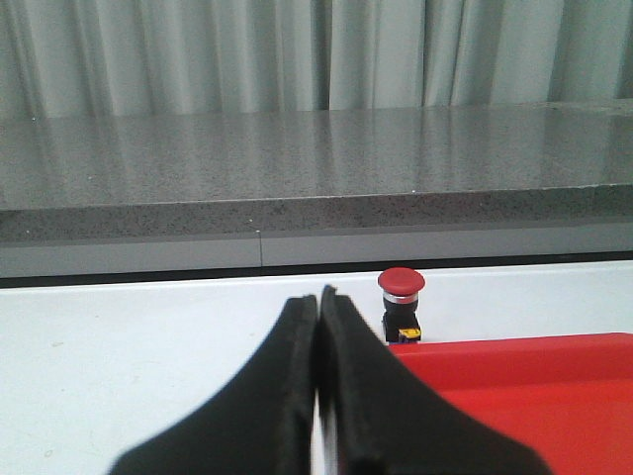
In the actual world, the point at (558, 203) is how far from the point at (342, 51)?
Approximately 59.2 centimetres.

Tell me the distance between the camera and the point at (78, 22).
Approximately 100.5 centimetres.

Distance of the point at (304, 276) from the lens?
Approximately 56.9 centimetres.

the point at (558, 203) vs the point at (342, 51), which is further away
The point at (342, 51).

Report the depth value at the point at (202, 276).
Approximately 58.5 centimetres.

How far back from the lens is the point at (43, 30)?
Approximately 98.4 centimetres.

